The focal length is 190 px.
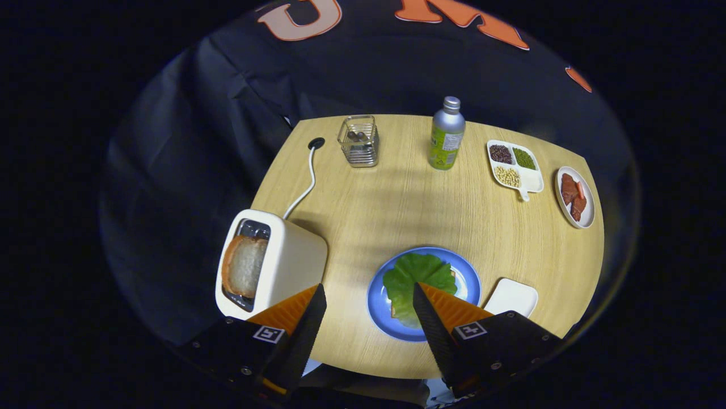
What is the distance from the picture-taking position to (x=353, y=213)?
40.6 cm

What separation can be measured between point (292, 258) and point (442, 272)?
0.250m

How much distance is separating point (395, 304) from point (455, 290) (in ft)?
0.365

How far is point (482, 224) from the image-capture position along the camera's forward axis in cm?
33.2

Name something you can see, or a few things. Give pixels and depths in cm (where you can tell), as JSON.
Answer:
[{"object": "white toaster", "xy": [283, 266], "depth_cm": 22.9}, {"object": "small white tray", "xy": [513, 297], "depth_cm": 24.3}, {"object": "blue plate", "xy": [379, 301], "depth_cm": 31.0}, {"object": "leafy greens", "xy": [413, 279]}, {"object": "wire basket", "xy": [359, 142]}, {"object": "metal bottle", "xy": [446, 134], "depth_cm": 28.3}]

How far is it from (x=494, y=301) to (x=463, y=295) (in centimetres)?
7.3

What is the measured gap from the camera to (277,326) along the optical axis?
71 mm

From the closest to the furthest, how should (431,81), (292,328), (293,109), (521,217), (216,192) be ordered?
(292,328) → (521,217) → (431,81) → (216,192) → (293,109)

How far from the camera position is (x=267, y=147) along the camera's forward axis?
79.5 centimetres

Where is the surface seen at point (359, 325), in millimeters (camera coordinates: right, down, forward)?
(-17, 255, 300)

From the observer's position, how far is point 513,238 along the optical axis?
0.986 ft

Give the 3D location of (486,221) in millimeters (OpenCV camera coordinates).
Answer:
(246, 22, 333)

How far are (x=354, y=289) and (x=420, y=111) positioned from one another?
641 mm

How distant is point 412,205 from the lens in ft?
1.261

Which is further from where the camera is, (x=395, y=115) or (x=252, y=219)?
(x=395, y=115)

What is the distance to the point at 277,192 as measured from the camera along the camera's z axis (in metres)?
0.484

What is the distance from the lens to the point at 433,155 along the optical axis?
37.3cm

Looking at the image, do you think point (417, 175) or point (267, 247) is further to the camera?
point (417, 175)
